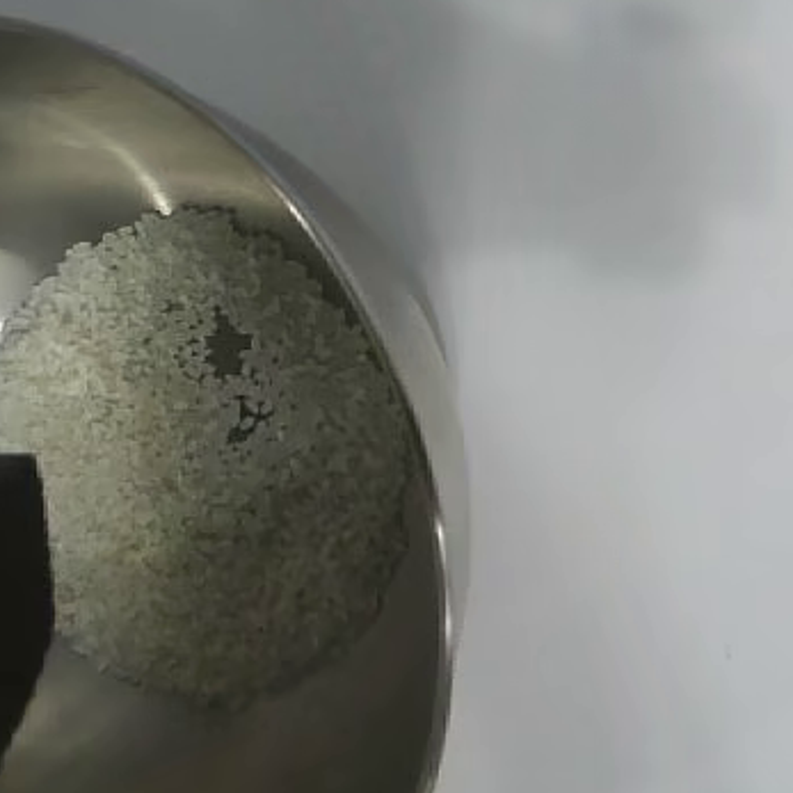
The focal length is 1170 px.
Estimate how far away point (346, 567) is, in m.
0.296
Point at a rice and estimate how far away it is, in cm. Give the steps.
Position in the image: (211, 419)
Endpoints: (103, 241), (303, 672)
Size in the image = √((303 − 103)² + (672 − 241)²) = 475 px
Actual size ≈ 12.4 cm
Depth = focal length × actual size ÷ size in the image = 1170 × 12.4 ÷ 475 = 30.5 cm
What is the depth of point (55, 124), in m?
0.287
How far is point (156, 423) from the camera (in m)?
0.313
